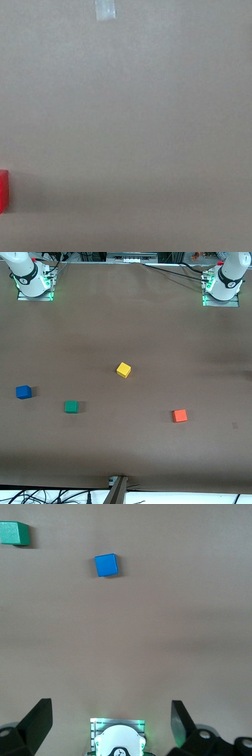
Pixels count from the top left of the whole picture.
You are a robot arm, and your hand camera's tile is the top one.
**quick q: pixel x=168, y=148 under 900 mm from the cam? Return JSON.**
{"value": true}

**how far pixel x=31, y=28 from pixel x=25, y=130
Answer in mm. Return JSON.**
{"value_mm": 131}

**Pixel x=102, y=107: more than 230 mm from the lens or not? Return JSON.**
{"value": true}

